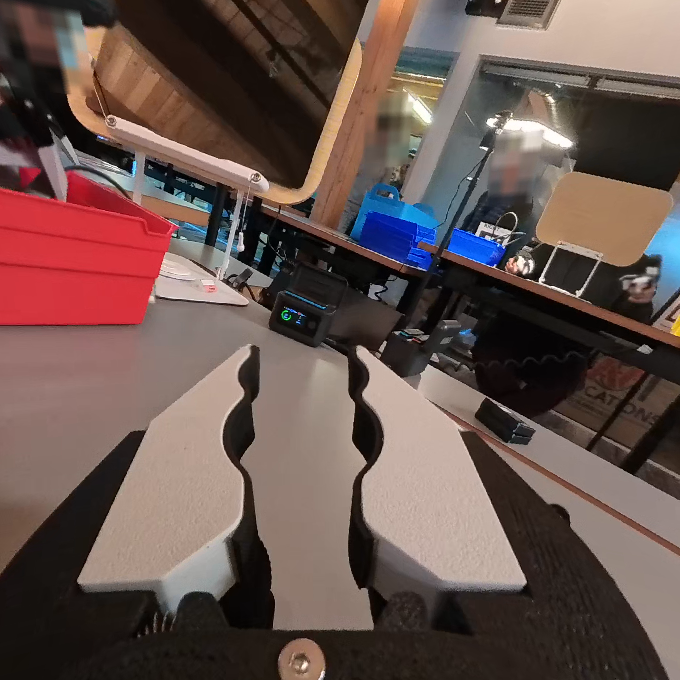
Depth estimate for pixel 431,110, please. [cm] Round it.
The camera is 417 centimeters from pixel 431,110.

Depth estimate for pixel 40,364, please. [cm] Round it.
The camera is 26 centimeters from pixel 40,364.

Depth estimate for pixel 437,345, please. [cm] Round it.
The camera is 54 centimeters from pixel 437,345.

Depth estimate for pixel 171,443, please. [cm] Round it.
The camera is 9 centimeters from pixel 171,443.

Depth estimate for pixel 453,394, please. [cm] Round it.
The camera is 57 centimeters from pixel 453,394.

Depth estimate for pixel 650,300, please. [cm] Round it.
The camera is 191 centimeters from pixel 650,300.

